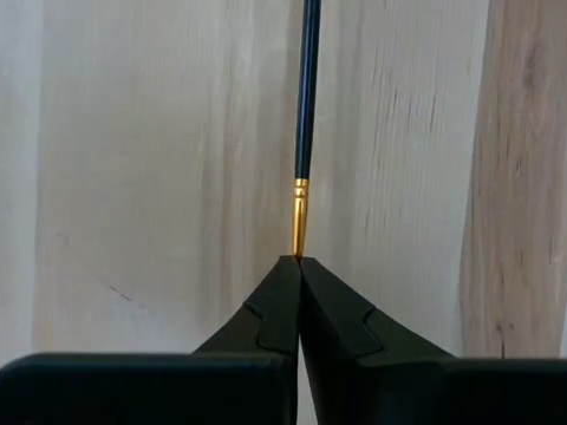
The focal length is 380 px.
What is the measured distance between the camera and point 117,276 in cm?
11.0

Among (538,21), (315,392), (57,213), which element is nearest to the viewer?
(315,392)

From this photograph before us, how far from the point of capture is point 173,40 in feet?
0.36

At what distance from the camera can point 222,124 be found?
0.372 ft

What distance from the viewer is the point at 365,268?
0.411 feet

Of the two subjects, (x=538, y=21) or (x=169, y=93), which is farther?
(x=538, y=21)

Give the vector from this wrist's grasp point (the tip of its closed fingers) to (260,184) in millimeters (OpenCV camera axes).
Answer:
(-11, -28, 7)

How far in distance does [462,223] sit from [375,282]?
0.04 m

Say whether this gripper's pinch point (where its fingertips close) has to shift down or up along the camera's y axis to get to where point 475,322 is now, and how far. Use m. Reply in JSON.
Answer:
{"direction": "down", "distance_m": 0.018}

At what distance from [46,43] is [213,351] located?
0.323 feet

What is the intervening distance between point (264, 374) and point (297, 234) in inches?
3.32

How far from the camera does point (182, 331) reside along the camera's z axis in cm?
11.5

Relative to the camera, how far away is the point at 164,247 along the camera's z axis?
4.42 inches

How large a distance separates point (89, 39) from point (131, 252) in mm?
62

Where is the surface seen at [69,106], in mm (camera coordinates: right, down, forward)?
(-61, -30, 105)

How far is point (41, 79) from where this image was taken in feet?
0.34

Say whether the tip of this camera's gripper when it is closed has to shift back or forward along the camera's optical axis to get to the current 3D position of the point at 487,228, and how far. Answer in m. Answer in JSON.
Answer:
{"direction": "forward", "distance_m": 0.023}

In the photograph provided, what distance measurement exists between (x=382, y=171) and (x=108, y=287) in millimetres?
91

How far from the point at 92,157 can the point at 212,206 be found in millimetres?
37

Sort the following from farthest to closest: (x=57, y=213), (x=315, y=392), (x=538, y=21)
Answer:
(x=538, y=21) → (x=57, y=213) → (x=315, y=392)

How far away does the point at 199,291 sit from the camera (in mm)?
115

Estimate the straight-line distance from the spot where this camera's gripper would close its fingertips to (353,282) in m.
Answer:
0.02

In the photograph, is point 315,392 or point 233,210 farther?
point 233,210

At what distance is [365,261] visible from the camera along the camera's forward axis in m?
0.12

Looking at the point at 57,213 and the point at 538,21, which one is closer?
the point at 57,213

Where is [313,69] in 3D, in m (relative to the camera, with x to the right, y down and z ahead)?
(0.009, -0.044, 0.117)

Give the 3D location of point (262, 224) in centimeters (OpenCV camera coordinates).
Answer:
(-0.7, 0.4, 11.8)
